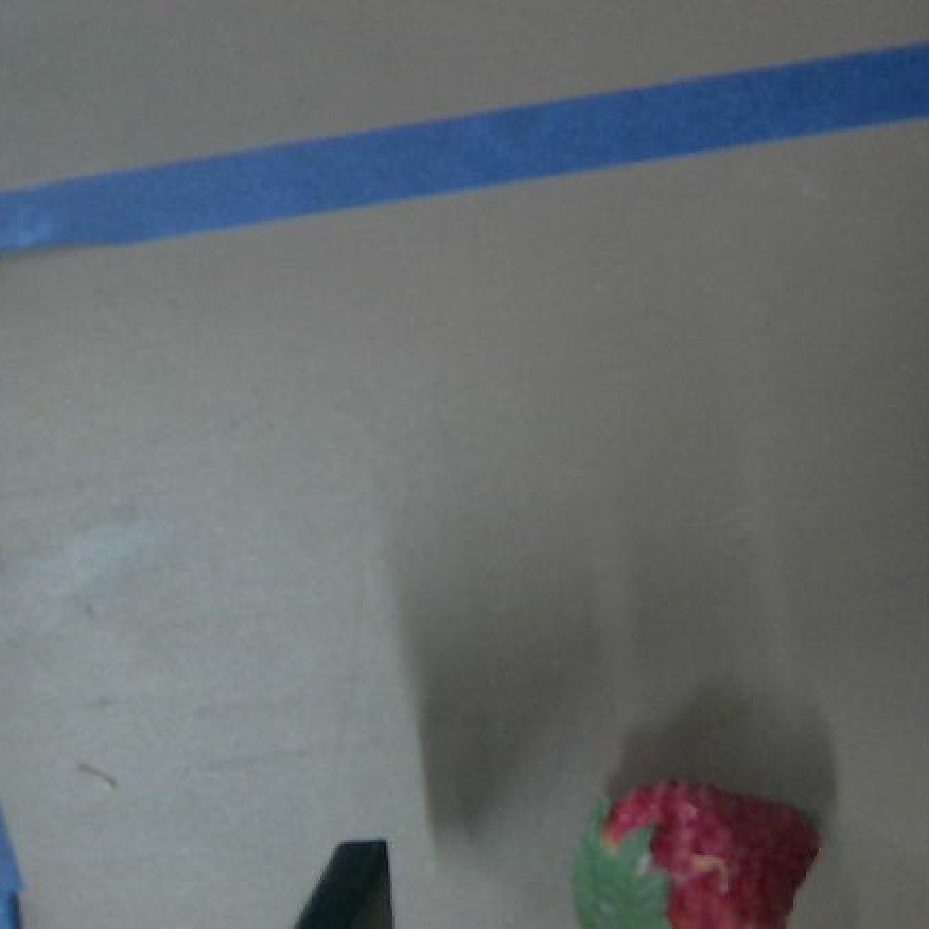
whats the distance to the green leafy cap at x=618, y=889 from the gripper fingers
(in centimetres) Right now, the green leafy cap at x=618, y=889 is 2.7 cm from the gripper tips.
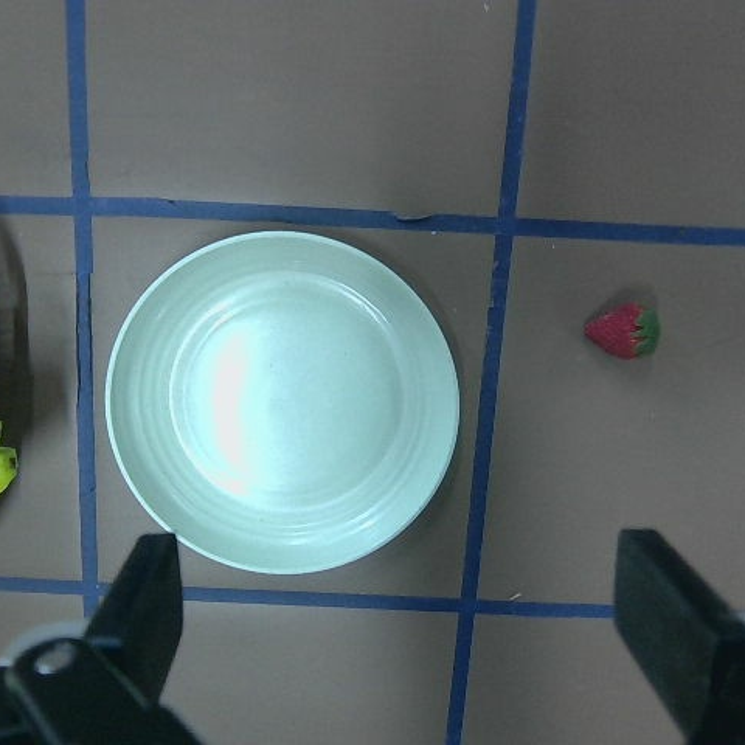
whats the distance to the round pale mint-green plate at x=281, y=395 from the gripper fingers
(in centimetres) Right now, the round pale mint-green plate at x=281, y=395 is 27.0 cm from the gripper tips.
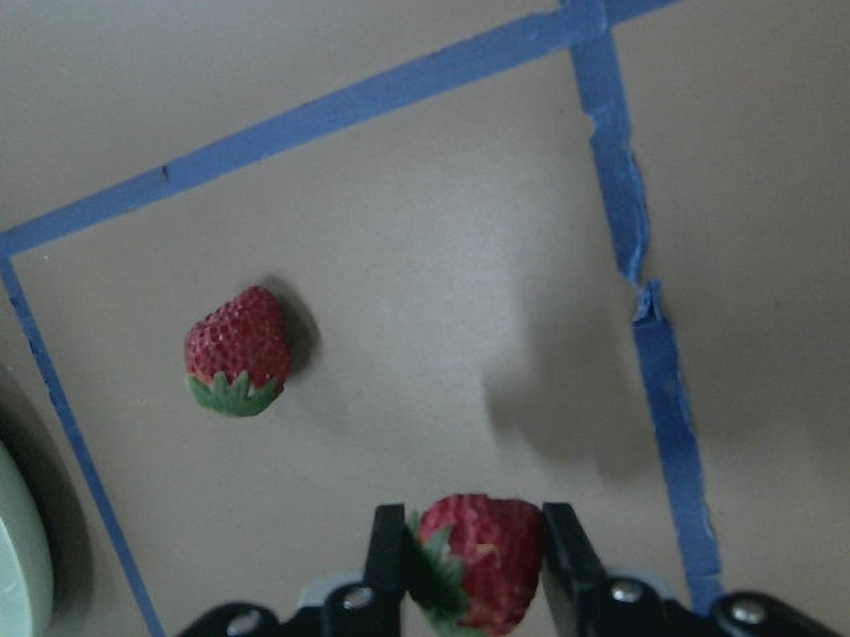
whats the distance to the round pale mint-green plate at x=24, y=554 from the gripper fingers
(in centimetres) Right now, the round pale mint-green plate at x=24, y=554 is 21.3 cm from the gripper tips.
